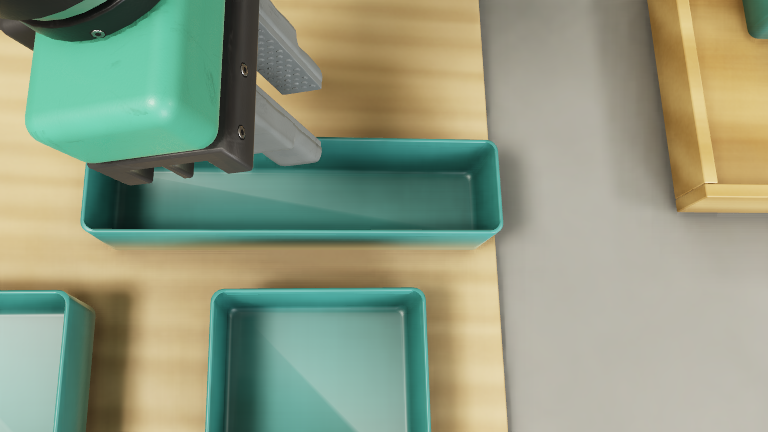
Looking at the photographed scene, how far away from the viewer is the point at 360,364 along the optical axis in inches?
13.76

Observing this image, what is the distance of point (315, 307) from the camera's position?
35.3 centimetres

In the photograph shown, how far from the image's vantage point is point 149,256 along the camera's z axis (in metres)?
0.355

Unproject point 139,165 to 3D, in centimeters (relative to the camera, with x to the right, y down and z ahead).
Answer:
(-7.4, -1.5, 20.5)

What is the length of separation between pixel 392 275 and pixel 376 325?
2.9 cm

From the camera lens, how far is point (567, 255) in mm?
389

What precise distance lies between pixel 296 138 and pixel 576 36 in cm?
23.0

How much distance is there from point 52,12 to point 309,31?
247 millimetres

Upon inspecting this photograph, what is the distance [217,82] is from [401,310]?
195mm

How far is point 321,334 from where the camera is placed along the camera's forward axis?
0.351 meters

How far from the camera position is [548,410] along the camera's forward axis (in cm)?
36.5

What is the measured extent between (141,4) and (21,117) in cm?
23.6

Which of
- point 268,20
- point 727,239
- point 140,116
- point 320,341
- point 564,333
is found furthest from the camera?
point 727,239

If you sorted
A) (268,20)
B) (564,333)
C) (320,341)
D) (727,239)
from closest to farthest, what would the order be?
(268,20) → (320,341) → (564,333) → (727,239)

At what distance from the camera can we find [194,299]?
0.352 metres

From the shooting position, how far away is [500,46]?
16.51 inches

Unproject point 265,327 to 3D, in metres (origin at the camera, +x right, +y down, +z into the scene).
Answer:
(-0.061, 0.057, 0.349)

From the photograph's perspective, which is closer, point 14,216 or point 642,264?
point 14,216

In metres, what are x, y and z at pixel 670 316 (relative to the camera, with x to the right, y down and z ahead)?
(0.162, 0.057, 0.386)

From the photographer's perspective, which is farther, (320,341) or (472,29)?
(472,29)

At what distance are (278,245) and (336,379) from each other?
0.244 feet

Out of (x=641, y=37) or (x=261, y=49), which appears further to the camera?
(x=641, y=37)

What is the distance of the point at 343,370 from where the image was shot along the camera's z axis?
0.348 metres
